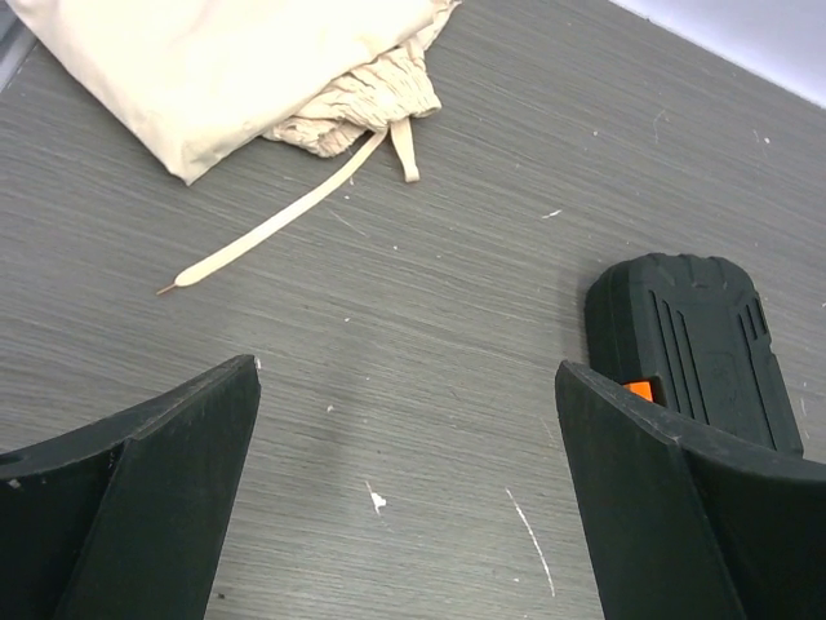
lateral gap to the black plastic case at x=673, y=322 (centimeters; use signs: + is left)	-19.7
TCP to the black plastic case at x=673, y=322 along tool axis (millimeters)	154
